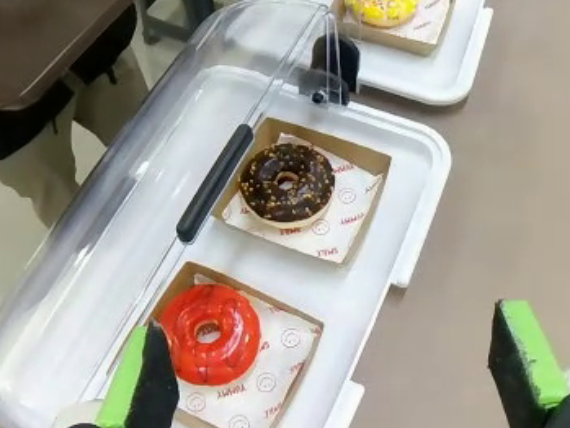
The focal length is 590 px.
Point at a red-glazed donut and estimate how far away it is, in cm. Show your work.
Location: (204, 309)
Opposite edges: (198, 284), (228, 383)
Apparent size = √((228 − 198)² + (383 − 284)²) = 103 px
Real size ≈ 9.3 cm
Depth = focal length × real size / apparent size = 590 × 9.3 / 103 = 53.3 cm
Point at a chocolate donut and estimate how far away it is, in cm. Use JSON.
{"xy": [288, 178], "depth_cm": 60.4}
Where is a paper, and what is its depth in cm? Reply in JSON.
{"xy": [329, 239], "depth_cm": 56.9}
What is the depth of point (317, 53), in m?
0.617
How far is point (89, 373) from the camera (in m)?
0.494
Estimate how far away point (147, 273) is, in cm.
55.3
